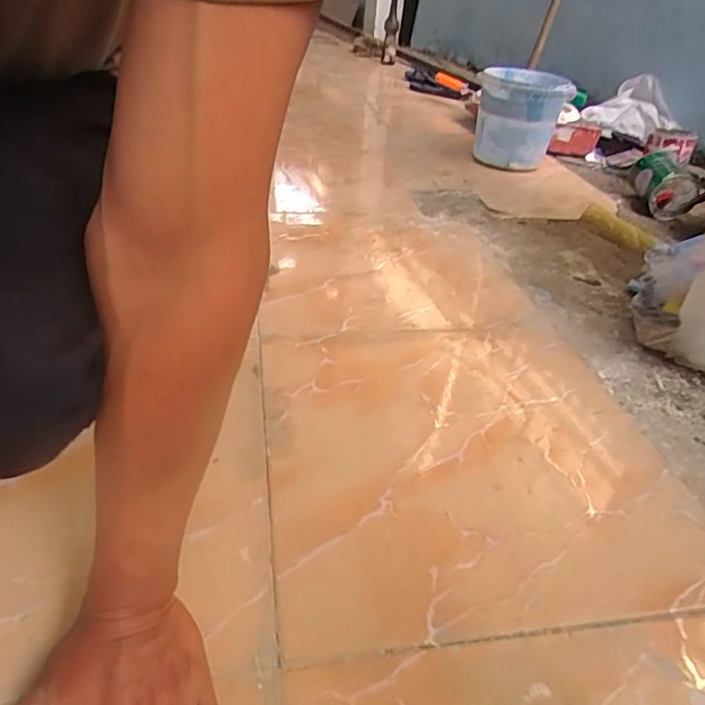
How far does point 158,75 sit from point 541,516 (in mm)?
454

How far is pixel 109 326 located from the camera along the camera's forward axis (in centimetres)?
27.0

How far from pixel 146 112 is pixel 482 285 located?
2.330ft

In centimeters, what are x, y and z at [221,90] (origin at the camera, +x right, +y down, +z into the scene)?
(-4.8, -9.7, 20.9)

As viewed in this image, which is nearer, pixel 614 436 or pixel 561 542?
pixel 561 542

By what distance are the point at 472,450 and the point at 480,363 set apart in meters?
0.162

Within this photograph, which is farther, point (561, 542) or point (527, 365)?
point (527, 365)

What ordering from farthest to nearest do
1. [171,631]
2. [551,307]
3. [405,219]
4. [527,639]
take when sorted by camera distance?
[405,219] > [551,307] > [527,639] > [171,631]

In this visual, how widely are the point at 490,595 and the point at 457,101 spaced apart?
194.2 centimetres

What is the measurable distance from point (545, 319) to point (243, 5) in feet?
2.232

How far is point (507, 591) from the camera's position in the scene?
0.442 metres

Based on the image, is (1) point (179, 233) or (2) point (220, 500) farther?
(2) point (220, 500)

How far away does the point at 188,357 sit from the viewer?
10.44 inches

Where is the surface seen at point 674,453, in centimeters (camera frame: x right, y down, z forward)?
(34.1, 10.7, 59.9)

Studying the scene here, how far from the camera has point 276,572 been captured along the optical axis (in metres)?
0.438

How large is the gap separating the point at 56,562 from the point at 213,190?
33.7 cm

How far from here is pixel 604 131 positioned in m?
1.639

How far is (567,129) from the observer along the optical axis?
1.555 meters

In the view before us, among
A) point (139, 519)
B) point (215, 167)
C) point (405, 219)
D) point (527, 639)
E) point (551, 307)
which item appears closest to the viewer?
point (215, 167)

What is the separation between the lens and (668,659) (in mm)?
408

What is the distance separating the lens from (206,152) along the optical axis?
0.721 ft

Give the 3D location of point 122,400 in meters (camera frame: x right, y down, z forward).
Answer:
(-0.114, 0.024, 0.281)

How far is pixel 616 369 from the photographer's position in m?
0.720
